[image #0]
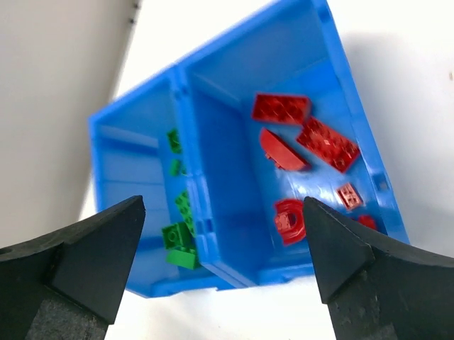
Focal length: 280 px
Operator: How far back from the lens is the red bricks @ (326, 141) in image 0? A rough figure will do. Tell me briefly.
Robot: 29 cm from the camera.
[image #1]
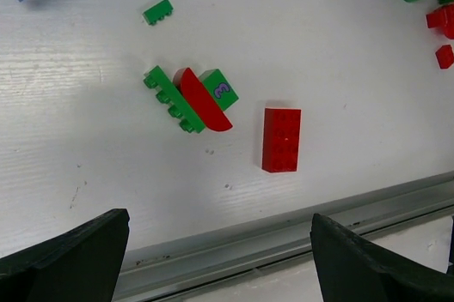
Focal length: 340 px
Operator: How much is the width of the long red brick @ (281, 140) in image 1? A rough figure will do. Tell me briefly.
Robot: Just about 4 cm.
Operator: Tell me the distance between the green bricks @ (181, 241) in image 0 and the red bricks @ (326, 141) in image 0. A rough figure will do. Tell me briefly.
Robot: Best guess: 22 cm.
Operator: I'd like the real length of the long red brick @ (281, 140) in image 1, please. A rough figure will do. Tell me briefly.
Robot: Estimated 6 cm.
